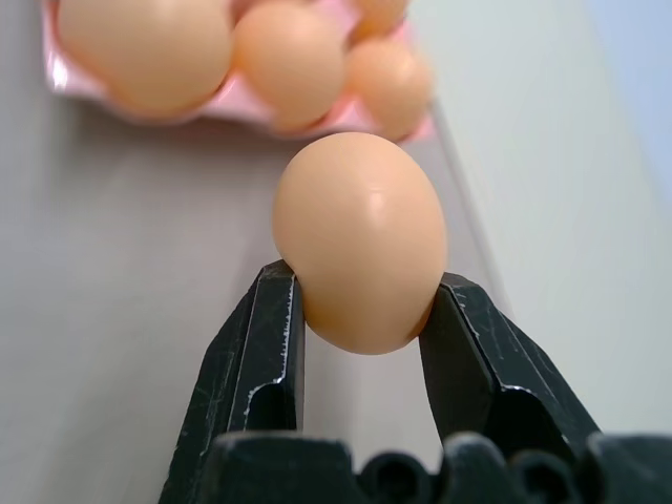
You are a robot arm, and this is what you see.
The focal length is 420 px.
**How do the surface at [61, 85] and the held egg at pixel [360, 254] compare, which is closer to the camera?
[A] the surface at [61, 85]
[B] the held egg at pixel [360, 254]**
[B]

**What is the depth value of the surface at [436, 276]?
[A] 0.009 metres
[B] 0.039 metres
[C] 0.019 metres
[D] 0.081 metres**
[D]

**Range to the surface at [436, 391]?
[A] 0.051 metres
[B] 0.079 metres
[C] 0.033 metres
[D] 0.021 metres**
[B]

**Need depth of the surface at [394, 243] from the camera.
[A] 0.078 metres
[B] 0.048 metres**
[A]

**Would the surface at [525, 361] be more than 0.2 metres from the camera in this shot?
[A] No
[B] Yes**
[A]

